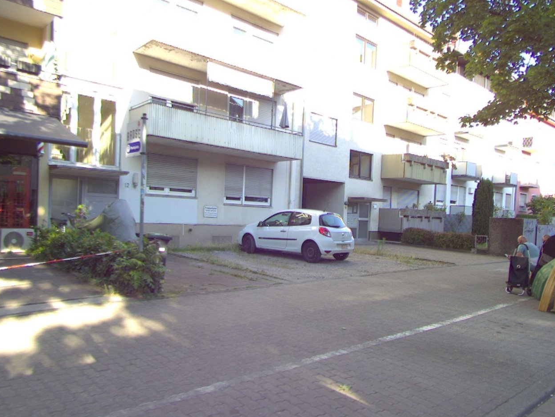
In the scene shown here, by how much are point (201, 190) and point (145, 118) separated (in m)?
9.01

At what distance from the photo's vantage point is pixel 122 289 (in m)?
6.95

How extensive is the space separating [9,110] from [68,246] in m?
3.87

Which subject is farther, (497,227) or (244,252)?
(497,227)

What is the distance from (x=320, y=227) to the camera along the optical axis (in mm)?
12686

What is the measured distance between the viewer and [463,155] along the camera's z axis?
31643 millimetres

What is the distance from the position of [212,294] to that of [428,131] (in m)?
22.5

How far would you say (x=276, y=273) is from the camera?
32.4 feet

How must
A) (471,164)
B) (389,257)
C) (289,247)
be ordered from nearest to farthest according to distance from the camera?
1. (289,247)
2. (389,257)
3. (471,164)

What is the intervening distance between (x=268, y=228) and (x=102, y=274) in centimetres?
675

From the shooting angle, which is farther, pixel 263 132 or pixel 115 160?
pixel 263 132

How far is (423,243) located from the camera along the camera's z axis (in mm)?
21497

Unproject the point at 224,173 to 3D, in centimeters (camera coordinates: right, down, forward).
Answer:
(-201, -128, 1675)

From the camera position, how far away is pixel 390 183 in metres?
24.7

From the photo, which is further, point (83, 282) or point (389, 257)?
point (389, 257)

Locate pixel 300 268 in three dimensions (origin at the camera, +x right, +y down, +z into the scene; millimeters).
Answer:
(573, 1452, 11135)

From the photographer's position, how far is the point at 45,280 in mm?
7582

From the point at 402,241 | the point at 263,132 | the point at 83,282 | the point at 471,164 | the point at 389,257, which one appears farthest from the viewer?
the point at 471,164

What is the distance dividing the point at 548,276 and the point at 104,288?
803 centimetres

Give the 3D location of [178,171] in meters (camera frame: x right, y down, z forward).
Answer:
(-3.49, -1.26, 15.40)

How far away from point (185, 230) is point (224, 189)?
2228mm

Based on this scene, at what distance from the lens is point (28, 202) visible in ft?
39.3

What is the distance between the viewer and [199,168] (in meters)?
15.9
